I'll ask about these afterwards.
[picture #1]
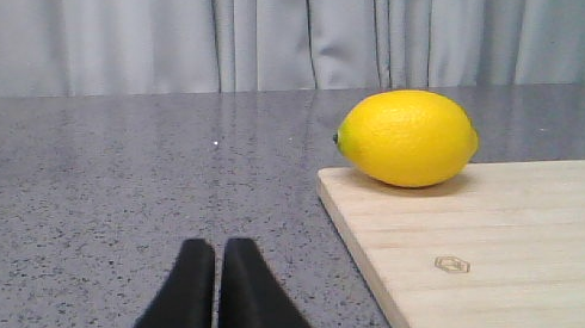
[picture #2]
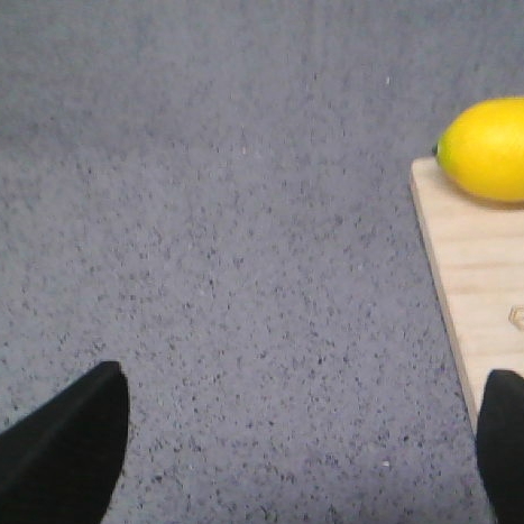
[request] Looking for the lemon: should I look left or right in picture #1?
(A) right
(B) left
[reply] A
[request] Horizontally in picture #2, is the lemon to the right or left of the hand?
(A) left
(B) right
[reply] B
